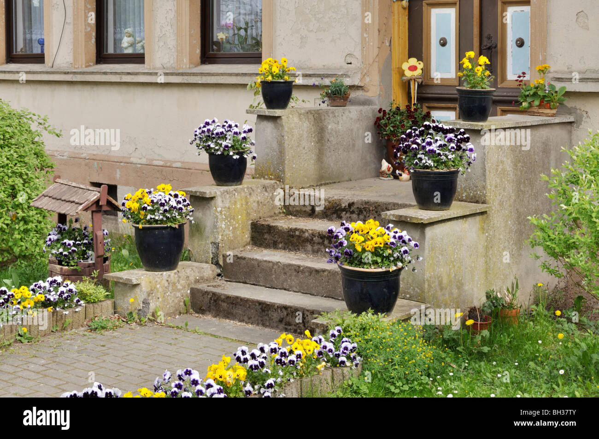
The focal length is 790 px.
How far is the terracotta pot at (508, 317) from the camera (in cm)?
646.1
